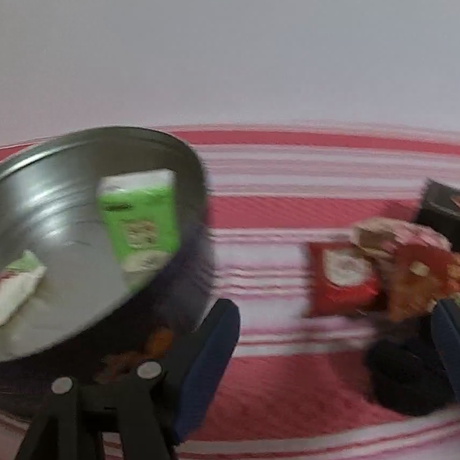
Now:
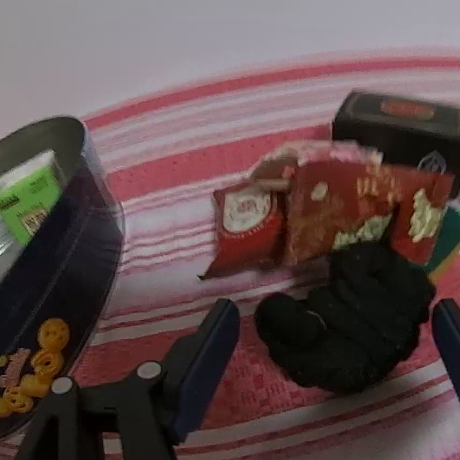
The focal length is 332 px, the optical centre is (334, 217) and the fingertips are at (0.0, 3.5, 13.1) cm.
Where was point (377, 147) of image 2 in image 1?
[444, 234]
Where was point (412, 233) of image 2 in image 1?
out of view
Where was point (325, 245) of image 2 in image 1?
[422, 309]
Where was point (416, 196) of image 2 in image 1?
out of view
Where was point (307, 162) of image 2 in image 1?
[407, 242]
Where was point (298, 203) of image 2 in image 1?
[401, 273]
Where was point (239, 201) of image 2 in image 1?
[340, 258]
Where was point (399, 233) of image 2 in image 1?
out of view
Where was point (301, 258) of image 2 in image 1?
[404, 316]
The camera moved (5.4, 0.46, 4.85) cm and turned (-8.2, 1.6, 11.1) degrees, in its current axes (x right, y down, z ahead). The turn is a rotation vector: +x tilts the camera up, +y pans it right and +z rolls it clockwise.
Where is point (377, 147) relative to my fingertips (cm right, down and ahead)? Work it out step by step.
Match in image 1: (444, 234)
Lens distortion: too large to triangulate
Depth ≈ 21.3 cm
Right of the camera = (x - centre x) * depth / focal length = (377 - 334) * 21.3 / 332 = 2.8 cm
Down from the camera = (y - centre y) * depth / focal length = (147 - 217) * 21.3 / 332 = -4.5 cm
From the fingertips = (right, down, depth) - fingertips = (2.8, -4.5, 21.3) - (0.0, 3.5, 13.1) = (2.8, -8.0, 8.2) cm
If I closed now, would that point be between the fingertips? no
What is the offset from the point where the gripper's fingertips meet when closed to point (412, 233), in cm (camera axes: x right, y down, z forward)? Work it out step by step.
Match in image 1: out of view, so can't triangulate
Depth ≈ 14.1 cm
Right of the camera = (x - centre x) * depth / focal length = (412 - 334) * 14.1 / 332 = 3.3 cm
Down from the camera = (y - centre y) * depth / focal length = (233 - 217) * 14.1 / 332 = 0.7 cm
From the fingertips = (right, down, depth) - fingertips = (3.3, 0.7, 14.1) - (0.0, 3.5, 13.1) = (3.3, -2.8, 1.0) cm
If I closed now, would that point be between the fingertips? no
